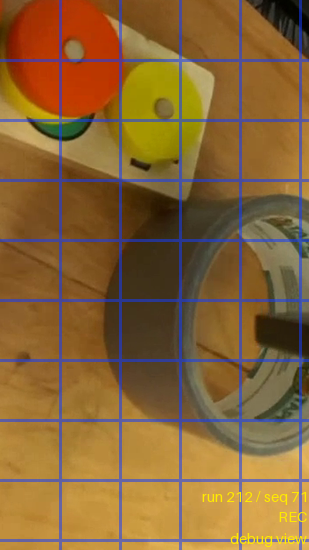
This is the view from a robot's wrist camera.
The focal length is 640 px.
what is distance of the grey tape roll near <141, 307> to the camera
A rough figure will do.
0.22 m
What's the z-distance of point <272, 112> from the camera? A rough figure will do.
0.28 m
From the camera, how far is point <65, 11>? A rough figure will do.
0.19 m
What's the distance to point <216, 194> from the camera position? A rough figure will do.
0.27 m
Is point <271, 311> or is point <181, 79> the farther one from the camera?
point <271, 311>
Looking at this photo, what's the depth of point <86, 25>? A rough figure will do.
0.20 m
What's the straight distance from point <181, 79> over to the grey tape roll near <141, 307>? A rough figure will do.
0.08 m
